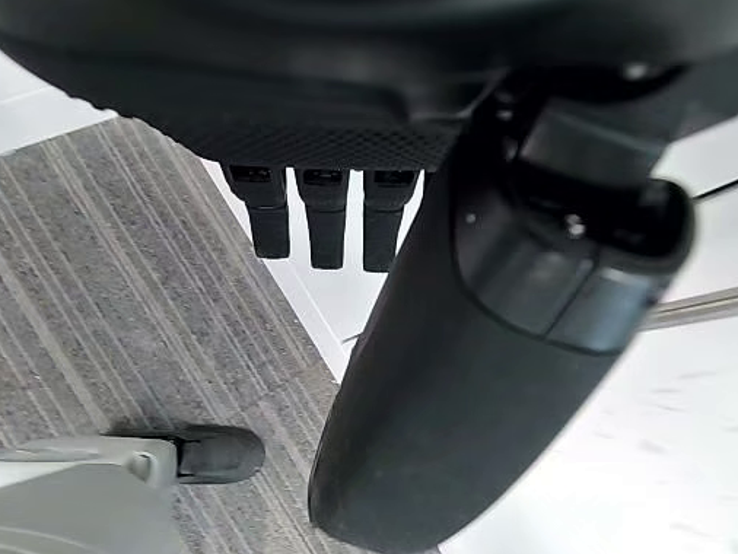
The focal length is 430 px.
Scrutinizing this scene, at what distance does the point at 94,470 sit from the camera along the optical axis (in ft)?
0.899

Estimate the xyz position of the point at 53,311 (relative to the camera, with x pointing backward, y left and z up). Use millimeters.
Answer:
(-523, 385, -42)

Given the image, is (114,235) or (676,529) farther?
(114,235)

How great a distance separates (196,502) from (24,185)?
45.1 cm

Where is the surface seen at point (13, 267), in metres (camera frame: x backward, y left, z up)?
(-0.519, 0.429, 0.011)

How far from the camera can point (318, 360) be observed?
0.624m

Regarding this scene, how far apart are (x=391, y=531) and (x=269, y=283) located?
57.5cm

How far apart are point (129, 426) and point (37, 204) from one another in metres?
0.300

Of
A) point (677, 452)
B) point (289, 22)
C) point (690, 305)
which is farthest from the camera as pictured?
point (677, 452)

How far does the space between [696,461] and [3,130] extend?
28.19 inches

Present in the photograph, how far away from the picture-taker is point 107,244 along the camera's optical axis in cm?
56.0

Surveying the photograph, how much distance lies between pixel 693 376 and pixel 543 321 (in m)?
0.191

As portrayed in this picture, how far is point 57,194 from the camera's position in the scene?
553mm

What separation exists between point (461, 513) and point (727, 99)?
6.4cm

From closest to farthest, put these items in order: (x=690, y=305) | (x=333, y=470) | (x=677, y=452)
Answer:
1. (x=333, y=470)
2. (x=690, y=305)
3. (x=677, y=452)

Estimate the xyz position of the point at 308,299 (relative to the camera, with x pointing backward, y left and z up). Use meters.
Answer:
(-0.564, 0.079, -0.029)

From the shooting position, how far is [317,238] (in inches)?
6.90

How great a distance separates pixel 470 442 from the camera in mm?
54

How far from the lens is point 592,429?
250 millimetres

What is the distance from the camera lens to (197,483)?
20.60 inches

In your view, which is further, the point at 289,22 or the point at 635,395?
the point at 635,395

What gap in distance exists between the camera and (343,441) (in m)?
0.063

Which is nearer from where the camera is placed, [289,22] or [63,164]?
[289,22]
